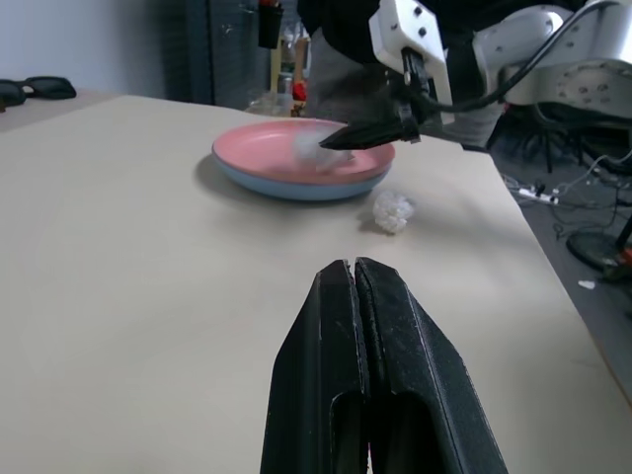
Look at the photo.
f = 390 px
Question: Guess how far point 452,379 is from the lens.
Answer: 62 millimetres.

Question: At what distance from the camera does point 248,234 appear?
Answer: 311 millimetres.

Question: the depth at point 65,82?
Answer: 642 millimetres.

Question: Is point 286,210 in excess of 600 millimetres from the lens?
Answer: No.

Question: What's the camera depth reading for point 355,286?
Answer: 81 millimetres.

Question: What's the camera's distance to point 422,348?
Answer: 65 millimetres.

Question: How much distance lies between point 286,210 and point 421,326, point to point?
Answer: 287 millimetres.

Question: Determine whether point 421,326 is located at a distance greater than 43 millimetres from the camera.
Answer: Yes.

